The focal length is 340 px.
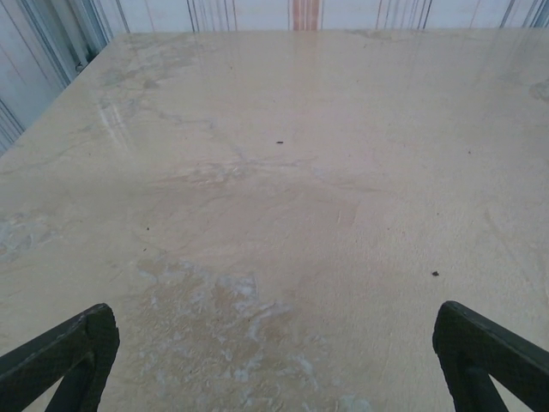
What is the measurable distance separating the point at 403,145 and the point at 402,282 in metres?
0.12

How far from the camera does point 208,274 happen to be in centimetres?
19.0

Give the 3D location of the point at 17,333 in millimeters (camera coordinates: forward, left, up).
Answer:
(173, 133, -68)

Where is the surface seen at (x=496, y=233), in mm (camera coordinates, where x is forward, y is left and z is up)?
(198, -135, -18)

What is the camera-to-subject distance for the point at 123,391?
0.15 metres

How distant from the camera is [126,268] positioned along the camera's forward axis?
0.644 ft

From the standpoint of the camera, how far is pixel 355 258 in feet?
0.63

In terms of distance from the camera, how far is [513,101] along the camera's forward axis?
0.940ft

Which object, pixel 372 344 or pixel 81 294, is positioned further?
pixel 81 294

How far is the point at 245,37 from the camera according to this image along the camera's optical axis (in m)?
0.41

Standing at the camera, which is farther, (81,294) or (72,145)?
(72,145)

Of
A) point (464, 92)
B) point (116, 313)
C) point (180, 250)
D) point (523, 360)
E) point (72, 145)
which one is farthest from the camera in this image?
point (464, 92)

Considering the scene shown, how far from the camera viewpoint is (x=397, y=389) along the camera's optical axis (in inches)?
5.77

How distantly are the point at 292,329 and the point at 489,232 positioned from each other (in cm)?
13.3

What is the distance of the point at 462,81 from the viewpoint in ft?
1.03

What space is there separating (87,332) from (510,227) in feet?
0.74

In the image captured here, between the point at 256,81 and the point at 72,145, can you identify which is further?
the point at 256,81

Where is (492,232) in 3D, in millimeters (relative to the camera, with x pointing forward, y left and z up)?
(199, -133, -17)

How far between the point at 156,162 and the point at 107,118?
89 millimetres

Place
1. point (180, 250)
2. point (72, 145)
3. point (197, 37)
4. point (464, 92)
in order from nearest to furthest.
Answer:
point (180, 250), point (72, 145), point (464, 92), point (197, 37)

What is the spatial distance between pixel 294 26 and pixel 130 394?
0.41 meters

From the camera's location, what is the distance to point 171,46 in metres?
0.40

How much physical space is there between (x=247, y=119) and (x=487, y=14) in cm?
31.8
